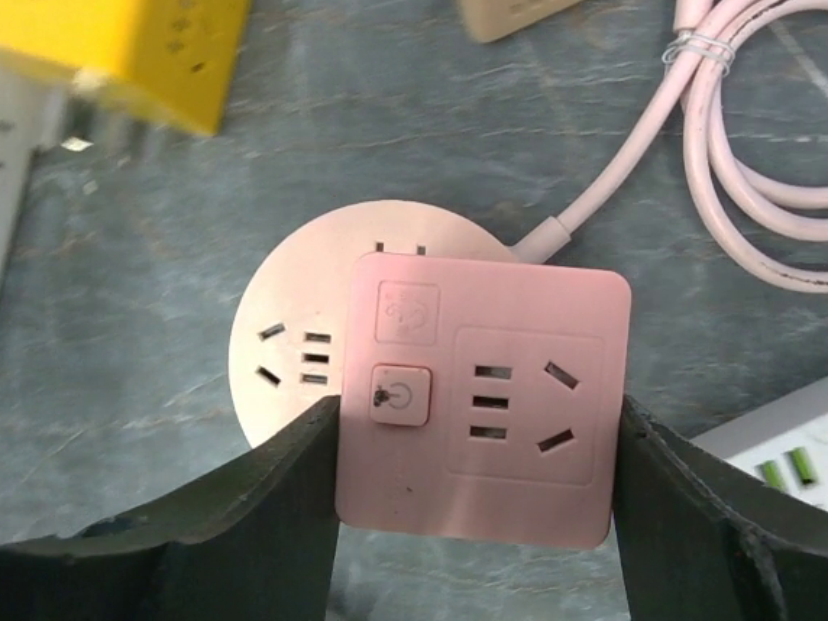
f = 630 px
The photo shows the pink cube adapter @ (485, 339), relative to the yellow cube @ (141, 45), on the right.
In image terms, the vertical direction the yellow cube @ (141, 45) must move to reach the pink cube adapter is down.
